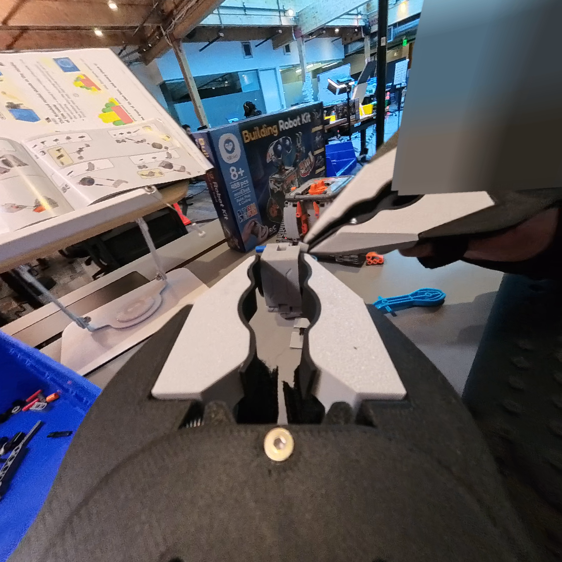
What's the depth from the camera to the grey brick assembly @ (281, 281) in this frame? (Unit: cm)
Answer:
Roughly 15.0 centimeters.
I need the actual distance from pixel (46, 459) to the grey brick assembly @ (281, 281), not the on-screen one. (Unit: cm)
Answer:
Roughly 29.4 centimeters.
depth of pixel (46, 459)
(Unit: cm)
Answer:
Roughly 22.6 centimeters.
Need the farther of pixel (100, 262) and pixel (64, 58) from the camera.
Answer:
Pixel (100, 262).
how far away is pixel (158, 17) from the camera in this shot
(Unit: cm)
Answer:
Roughly 491.9 centimeters.
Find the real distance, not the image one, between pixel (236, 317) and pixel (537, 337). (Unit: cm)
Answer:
Roughly 27.0 centimeters.
